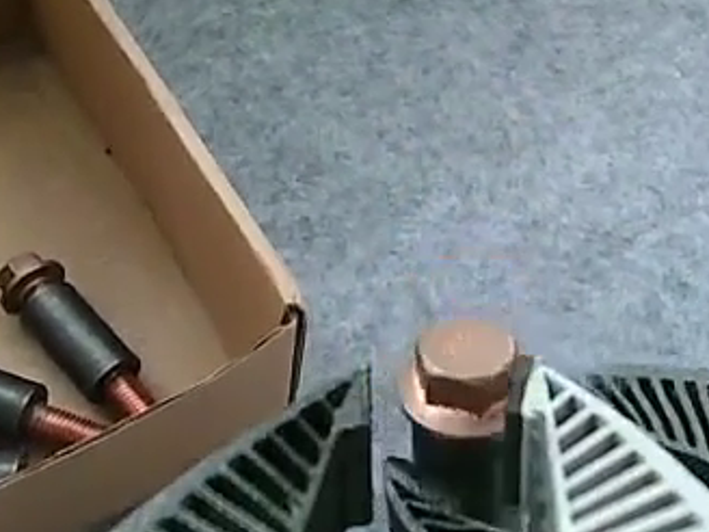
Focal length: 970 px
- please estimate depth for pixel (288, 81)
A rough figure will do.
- 0.40 metres.
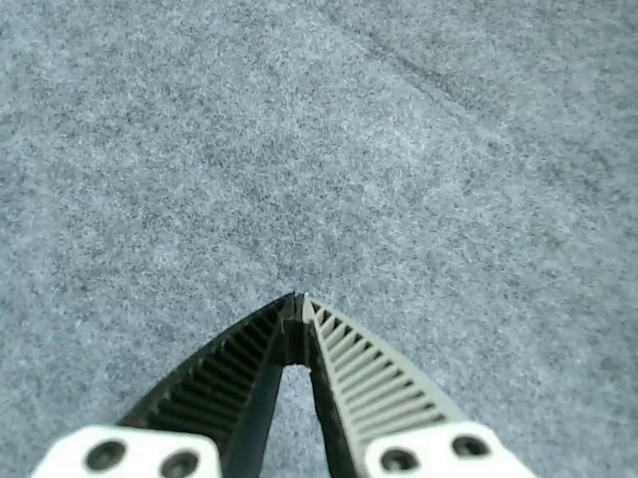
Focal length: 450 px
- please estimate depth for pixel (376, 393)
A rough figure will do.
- 0.09 metres.
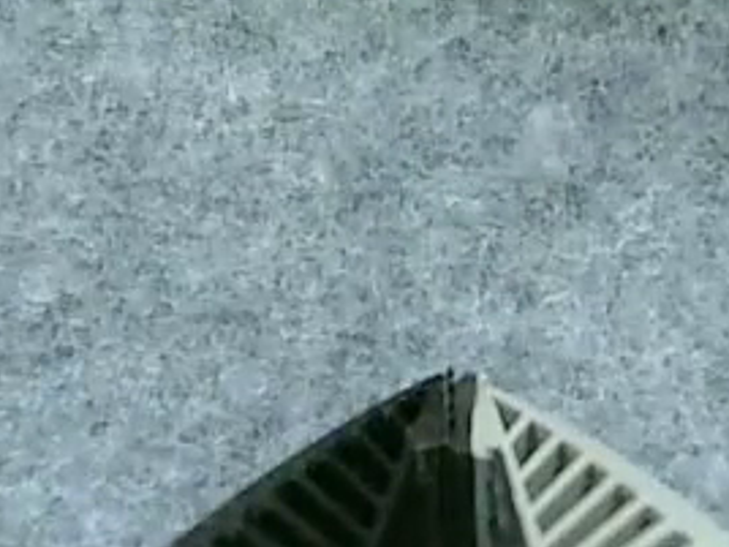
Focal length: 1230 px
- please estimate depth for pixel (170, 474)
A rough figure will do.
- 0.15 metres.
